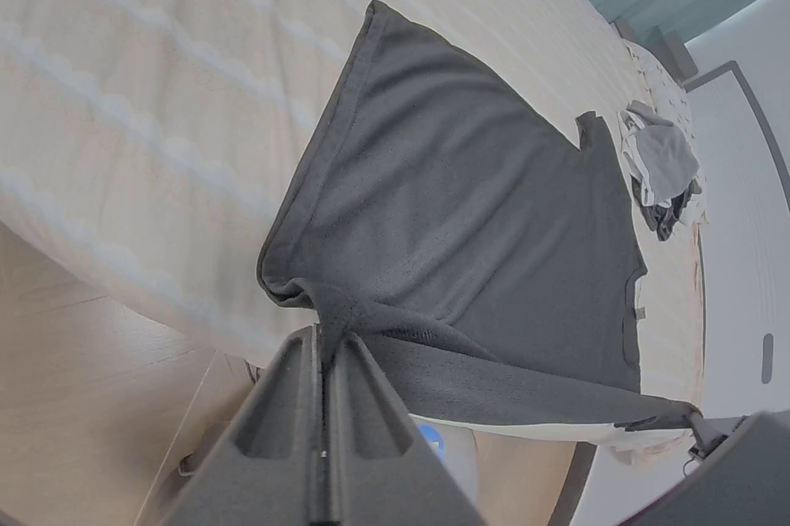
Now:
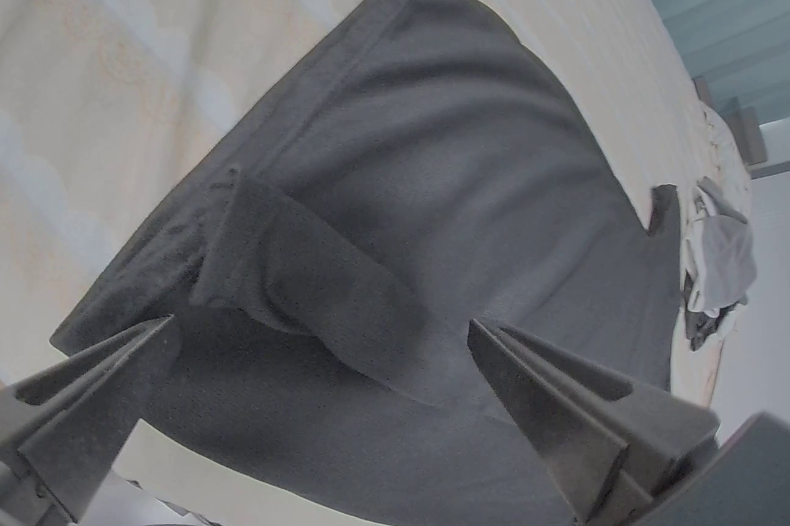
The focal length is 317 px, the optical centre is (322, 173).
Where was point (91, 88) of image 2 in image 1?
[232, 117]
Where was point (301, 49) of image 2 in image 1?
[333, 78]
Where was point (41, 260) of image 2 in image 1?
[232, 217]
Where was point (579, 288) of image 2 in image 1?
[528, 188]
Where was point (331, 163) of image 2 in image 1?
[369, 134]
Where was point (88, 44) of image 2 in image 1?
[219, 93]
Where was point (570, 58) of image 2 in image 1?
[487, 43]
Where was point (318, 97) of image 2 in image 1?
[352, 103]
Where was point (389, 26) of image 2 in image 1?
[373, 55]
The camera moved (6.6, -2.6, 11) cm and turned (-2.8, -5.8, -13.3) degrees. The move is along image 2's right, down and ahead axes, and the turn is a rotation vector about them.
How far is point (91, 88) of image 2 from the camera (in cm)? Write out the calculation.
Match in image 1: (232, 117)
Lens distortion: too large to triangulate
Estimated depth ≈ 11.1 cm
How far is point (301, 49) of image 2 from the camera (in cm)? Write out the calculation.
Match in image 1: (333, 78)
Lens distortion: small
Corrected for the turn = (333, 78) rotated by (2.8, 5.8, 13.3) degrees = (390, 69)
Parallax in x = 390 - 301 = 89 px
Pixels from centre = 390 - 322 = 68 px
Depth = (focal length * move right - pixels from centre * move ahead) / parallax = (317 * 6.6 - 68 * 11) / 89 = (2092.2 - 748) / 89 = 1344.2 / 89 = 15.1 cm
